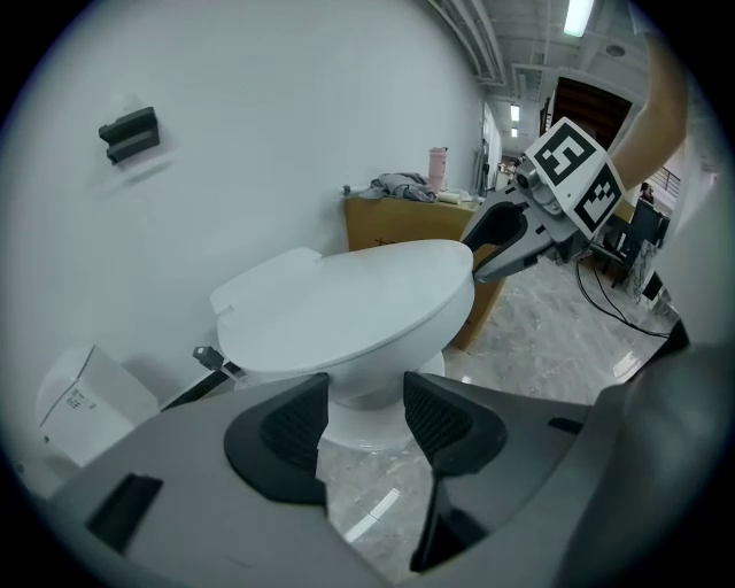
(1) What is the distance between the camera and the bowl near 391,346? Give it in centimeters. Just the number.
Solution: 9.8
(2) Estimate the distance from the camera to the surface at 407,178. Give it in centimeters. Just the number.
Solution: 66.2
(3) depth check: the surface at 495,257 beyond the surface at 505,366? Write 1 for yes and 0 for no.
Solution: 0
(4) how far away is the surface at 349,169 from the camera in this shot
Give it in centimeters. Just the number.
Solution: 81.2
